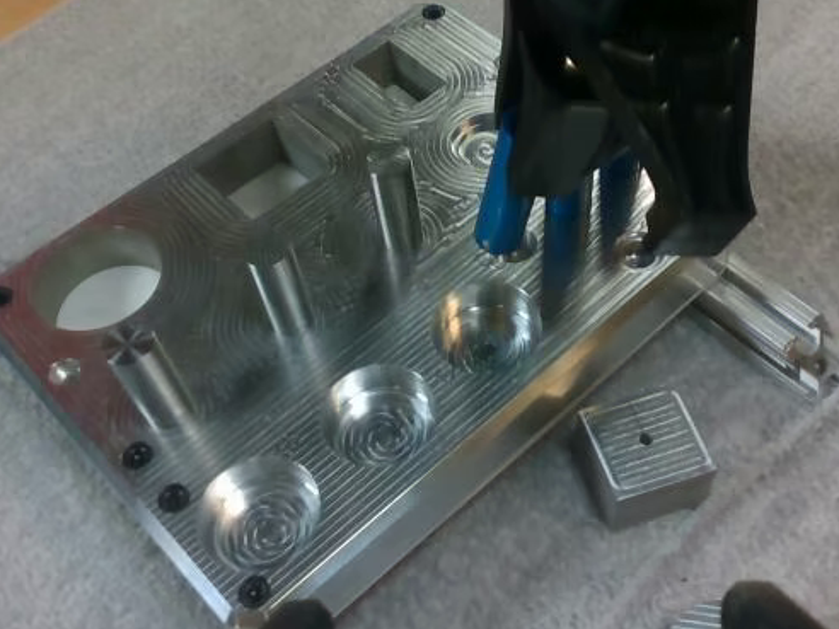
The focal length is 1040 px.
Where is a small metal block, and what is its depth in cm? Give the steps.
Pixel: (650, 467)
Opposite edges: (583, 473), (702, 439)
Size in pixels = sqrt((702 - 583)**2 + (473 - 439)**2) = 124 px
True size ~ 4.6 cm
Distance from the camera = focal length * true size / size in pixels = 1040 * 4.6 / 124 = 38.6 cm
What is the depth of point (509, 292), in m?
0.388
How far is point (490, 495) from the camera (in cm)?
40.6
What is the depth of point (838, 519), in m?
0.393
